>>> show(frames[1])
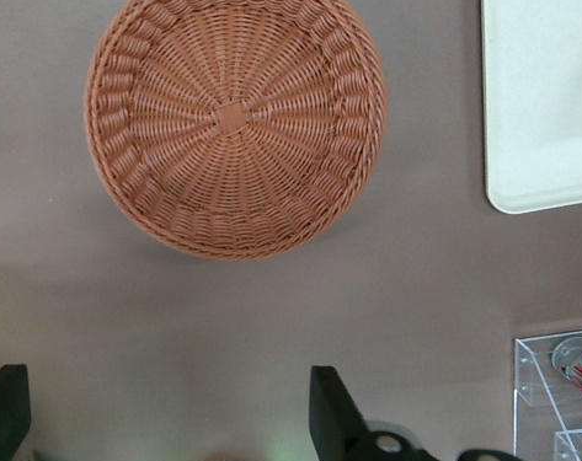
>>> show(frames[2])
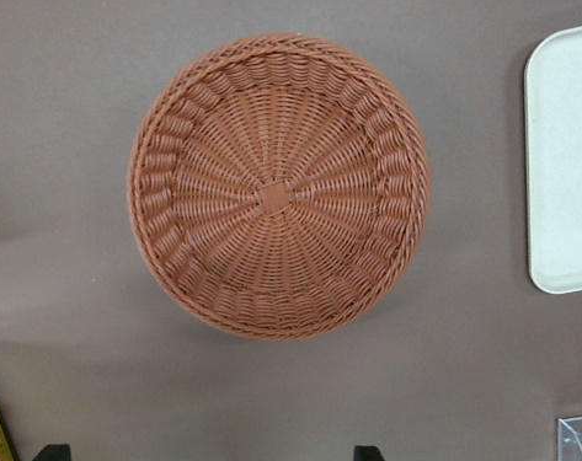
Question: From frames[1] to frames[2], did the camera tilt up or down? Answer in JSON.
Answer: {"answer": "up"}

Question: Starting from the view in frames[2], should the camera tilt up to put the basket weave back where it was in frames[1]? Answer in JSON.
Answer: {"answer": "no"}

